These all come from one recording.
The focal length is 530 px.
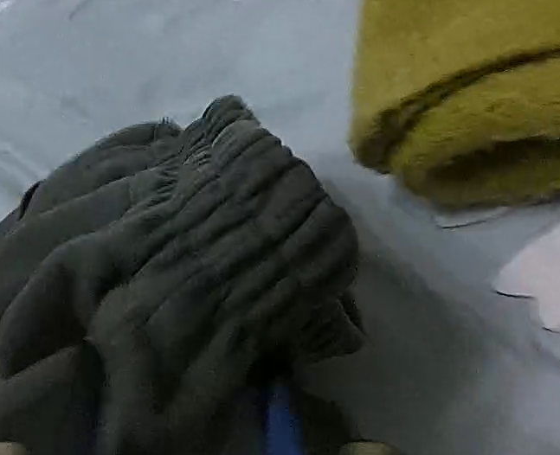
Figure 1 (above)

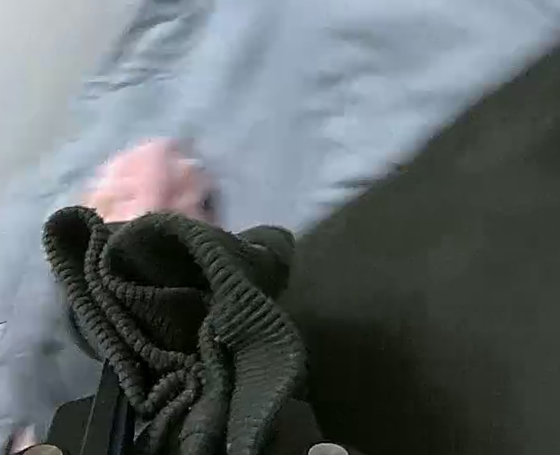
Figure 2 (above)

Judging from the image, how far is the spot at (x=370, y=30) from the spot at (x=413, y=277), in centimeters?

12.3 centimetres

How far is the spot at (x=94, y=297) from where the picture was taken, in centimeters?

10.1 centimetres

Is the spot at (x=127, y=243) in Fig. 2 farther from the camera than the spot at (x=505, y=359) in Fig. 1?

nope

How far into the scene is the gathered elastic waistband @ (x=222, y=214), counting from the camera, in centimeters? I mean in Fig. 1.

11.1 centimetres

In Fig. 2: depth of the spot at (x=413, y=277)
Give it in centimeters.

17.4 centimetres

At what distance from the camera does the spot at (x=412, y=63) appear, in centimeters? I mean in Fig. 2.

22.5 centimetres

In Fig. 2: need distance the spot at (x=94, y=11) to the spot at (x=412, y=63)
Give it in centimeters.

128.6 centimetres

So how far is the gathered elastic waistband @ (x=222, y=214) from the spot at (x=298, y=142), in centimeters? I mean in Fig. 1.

15.6 centimetres

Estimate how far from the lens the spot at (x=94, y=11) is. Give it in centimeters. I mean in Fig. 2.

127.6 centimetres

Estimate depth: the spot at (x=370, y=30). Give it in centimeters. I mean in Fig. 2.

23.5 centimetres

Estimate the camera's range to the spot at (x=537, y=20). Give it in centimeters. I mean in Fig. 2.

19.9 centimetres

